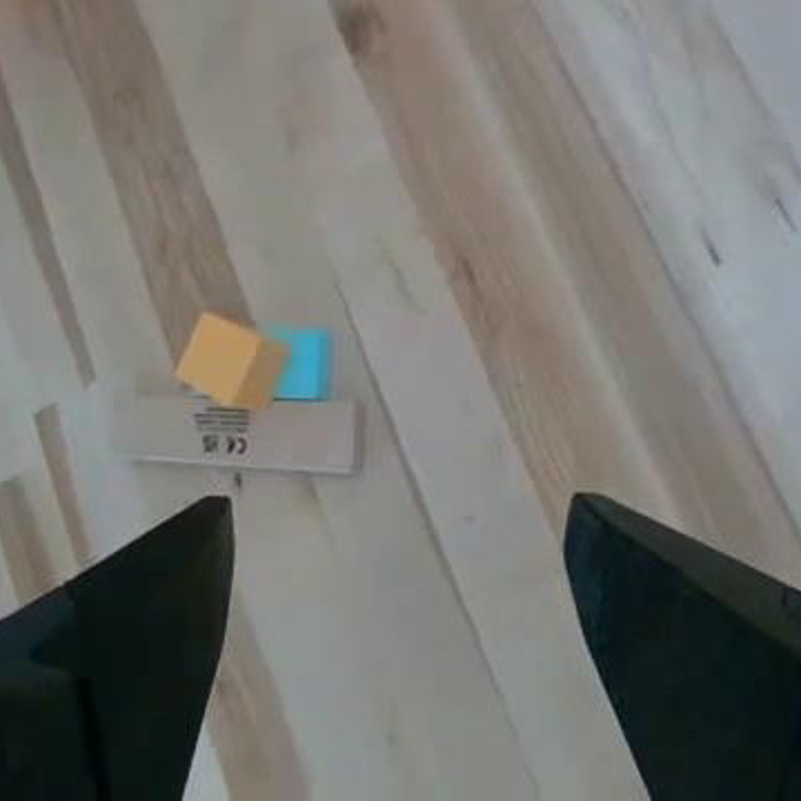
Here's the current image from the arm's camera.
The long tan bar near 234,437 is positioned to the gripper's left.
In the left-right direction, the orange cube near 223,357 is displaced from the claw by 5.5cm left.
